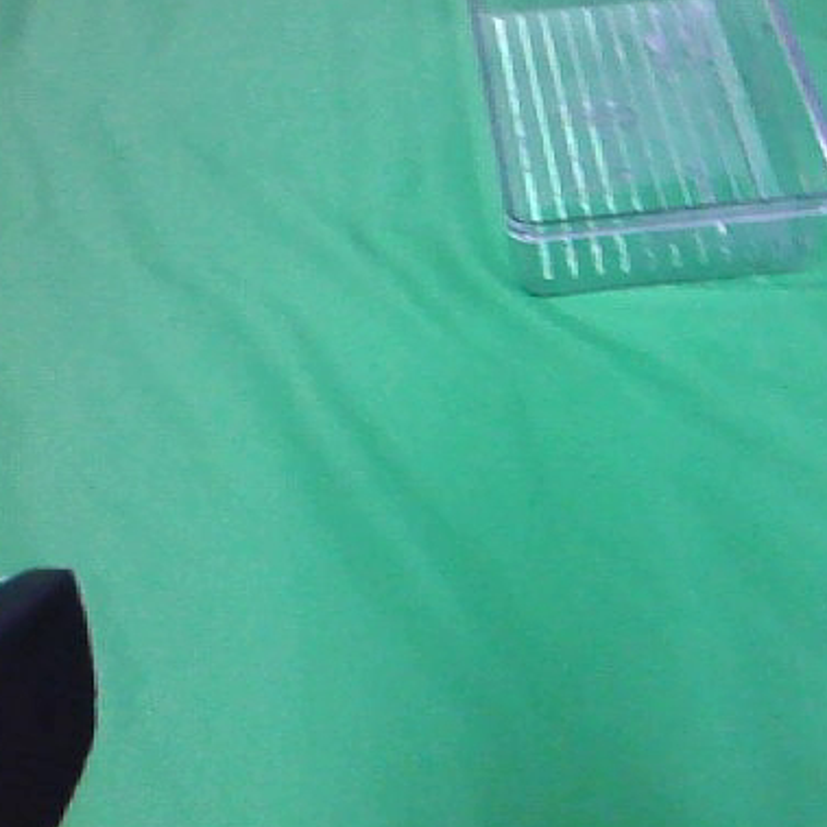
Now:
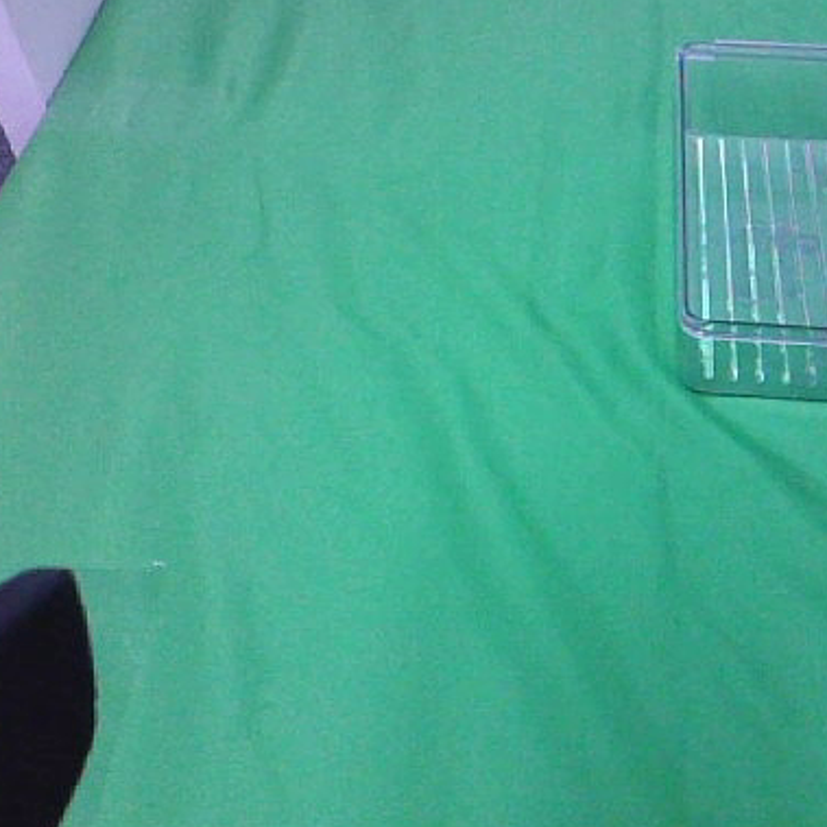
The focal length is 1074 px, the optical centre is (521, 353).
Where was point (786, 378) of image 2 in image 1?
[625, 267]
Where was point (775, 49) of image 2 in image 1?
out of view
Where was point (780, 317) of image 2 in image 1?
[609, 203]
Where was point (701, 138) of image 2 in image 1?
[498, 18]
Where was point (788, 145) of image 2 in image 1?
[589, 12]
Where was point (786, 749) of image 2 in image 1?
[674, 639]
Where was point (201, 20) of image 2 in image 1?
out of view
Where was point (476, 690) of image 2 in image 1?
[363, 647]
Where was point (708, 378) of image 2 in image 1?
[547, 280]
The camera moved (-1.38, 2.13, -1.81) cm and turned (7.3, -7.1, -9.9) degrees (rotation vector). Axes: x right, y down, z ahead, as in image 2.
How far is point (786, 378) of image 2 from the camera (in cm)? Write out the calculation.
Match in image 1: (625, 267)
Lens distortion: small
Without the rotation = (625, 267) rotated by (-7.3, 7.1, 9.9) degrees = (763, 434)
Disparity in y = 434 − 378 = 56 px
Pixels from centre = 434 − 353 = 81 px
Depth = (focal length × move down − pixels from centre × move ahead) / disparity = (1074 × 2.13 − 81 × (-1.81)) / 56 = (2287.62 − (-146.61)) / 56 = 2434.23 / 56 = 43.5 cm
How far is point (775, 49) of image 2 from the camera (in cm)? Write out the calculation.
Match in image 1: out of view, so can't triangulate
Depth by eye ≈ 54.0 cm
